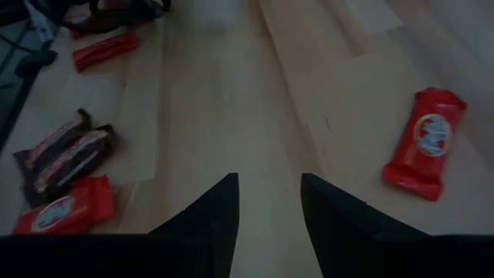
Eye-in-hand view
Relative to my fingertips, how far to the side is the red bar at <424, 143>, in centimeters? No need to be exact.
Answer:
11 to the right
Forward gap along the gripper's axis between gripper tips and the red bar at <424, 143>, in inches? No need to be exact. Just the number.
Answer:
3
